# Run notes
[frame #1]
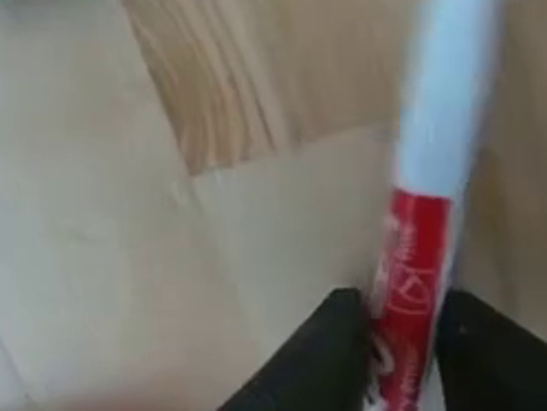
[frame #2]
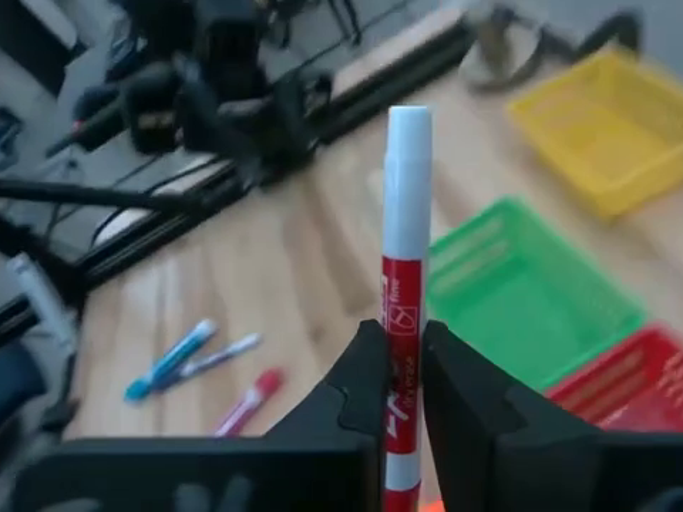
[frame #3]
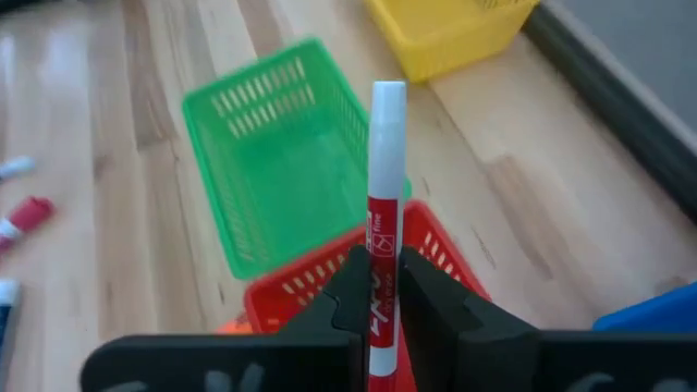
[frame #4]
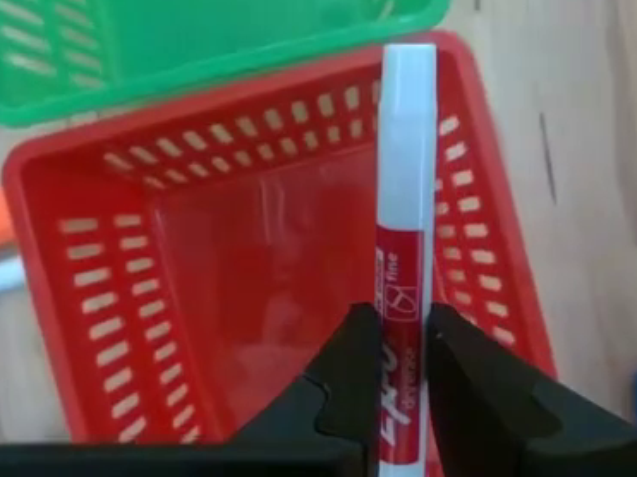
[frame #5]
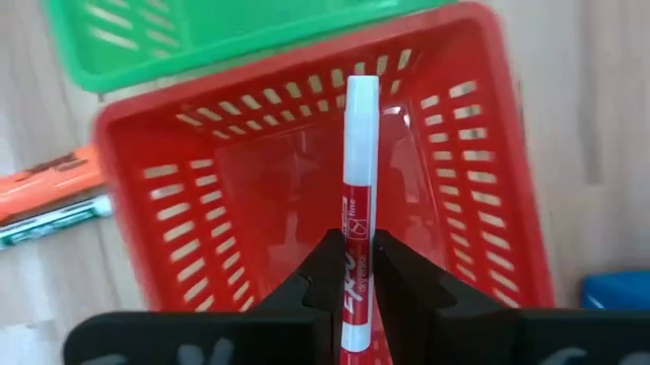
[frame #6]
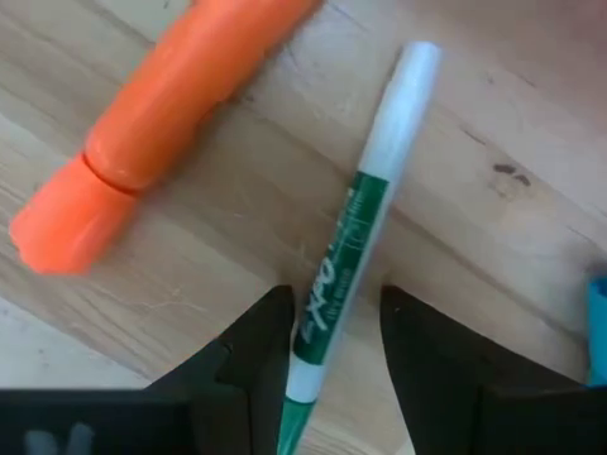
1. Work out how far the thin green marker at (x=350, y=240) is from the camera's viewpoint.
Roughly 9.7 cm.
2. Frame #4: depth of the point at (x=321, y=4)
Estimated at 18.0 cm.
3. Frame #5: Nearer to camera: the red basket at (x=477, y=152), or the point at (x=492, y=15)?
the point at (x=492, y=15)
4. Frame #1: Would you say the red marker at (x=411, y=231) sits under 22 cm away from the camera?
Yes.
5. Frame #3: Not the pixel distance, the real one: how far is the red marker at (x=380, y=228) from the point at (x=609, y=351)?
Around 6.3 cm.
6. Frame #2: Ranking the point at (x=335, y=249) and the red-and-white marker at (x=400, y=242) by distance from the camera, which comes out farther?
Looks like the point at (x=335, y=249).
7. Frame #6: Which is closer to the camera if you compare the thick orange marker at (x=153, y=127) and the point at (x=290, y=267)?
It looks like the thick orange marker at (x=153, y=127) is nearer.
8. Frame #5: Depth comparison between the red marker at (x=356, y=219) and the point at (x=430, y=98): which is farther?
The point at (x=430, y=98) is the farther one.
